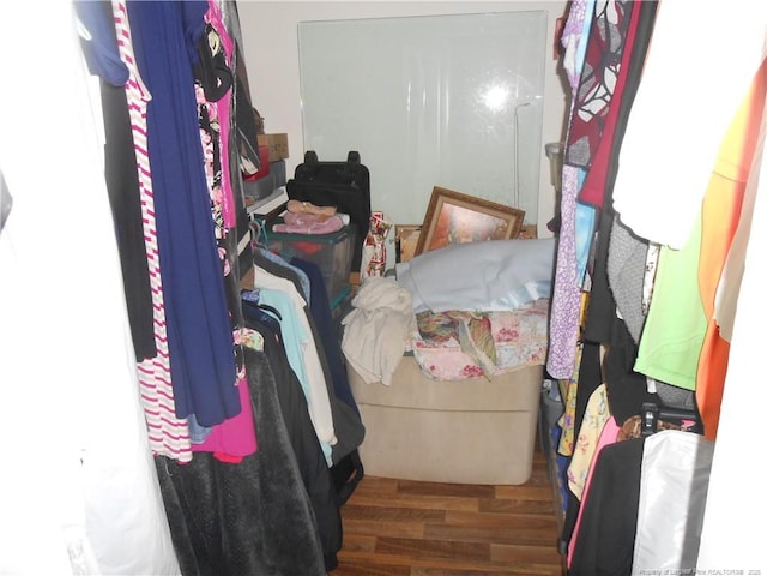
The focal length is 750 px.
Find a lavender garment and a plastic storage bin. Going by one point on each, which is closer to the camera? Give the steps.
Lavender garment: at (566, 288), depth ≈ 209.0 cm
Plastic storage bin: at (320, 256), depth ≈ 291.3 cm
Comparison: 209.0 < 291.3
Closer: lavender garment
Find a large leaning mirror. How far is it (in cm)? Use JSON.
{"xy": [430, 105], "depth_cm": 335.5}
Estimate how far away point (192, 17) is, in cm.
171.9
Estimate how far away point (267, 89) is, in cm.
346.8
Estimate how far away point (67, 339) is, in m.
1.458
